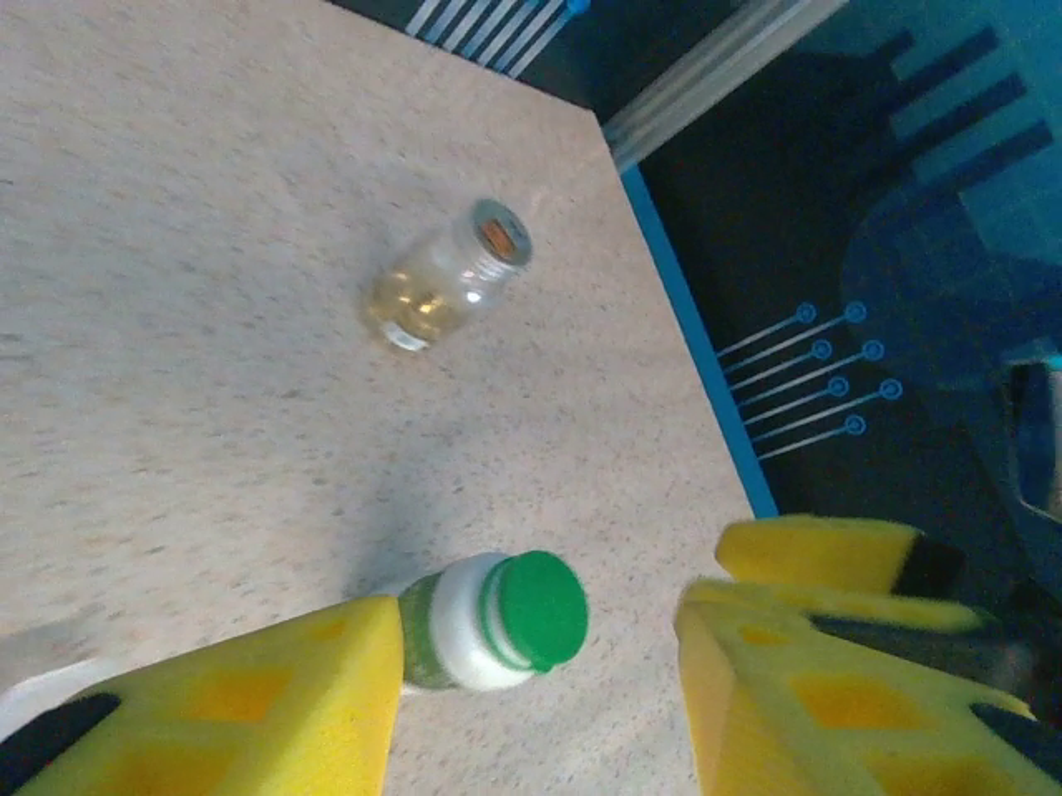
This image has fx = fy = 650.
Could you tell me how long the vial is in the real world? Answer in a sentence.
Measured along its longest side, the vial is about 0.096 metres.
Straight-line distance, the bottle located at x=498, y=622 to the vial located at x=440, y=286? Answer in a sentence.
The 3D distance between the bottle and the vial comes to 0.168 metres.
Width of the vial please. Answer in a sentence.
To grasp the vial, the gripper must open about 0.043 metres.
